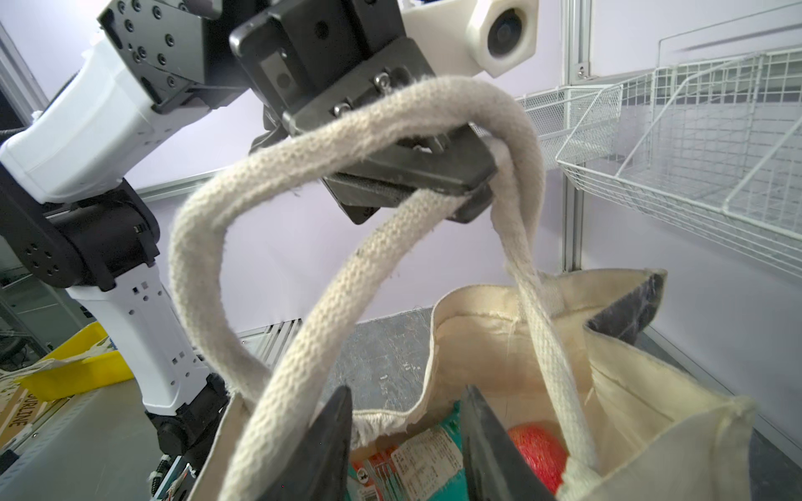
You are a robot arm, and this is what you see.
1. From the camera's view, which way should the teal packet at (416, 470) be slid if it is meant to get closer to the food at (539, 446) sideways: left or right?
Right.
2. Taking horizontal pixel position as a number rising toward the right, does the teal packet at (416, 470) score higher than the food at (539, 446)?
No.
